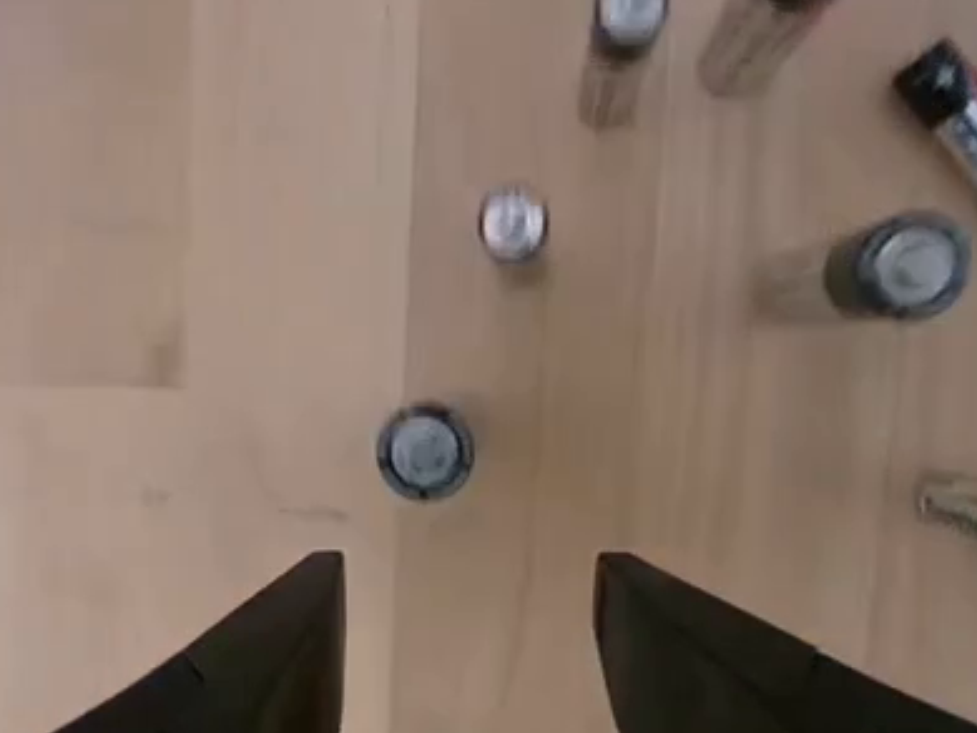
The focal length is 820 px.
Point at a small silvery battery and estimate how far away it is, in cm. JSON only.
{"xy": [887, 274], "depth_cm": 10.6}
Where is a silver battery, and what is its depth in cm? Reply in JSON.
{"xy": [737, 71], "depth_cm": 14.2}
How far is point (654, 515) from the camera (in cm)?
16.2
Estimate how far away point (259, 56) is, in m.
0.163
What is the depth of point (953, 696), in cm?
15.8
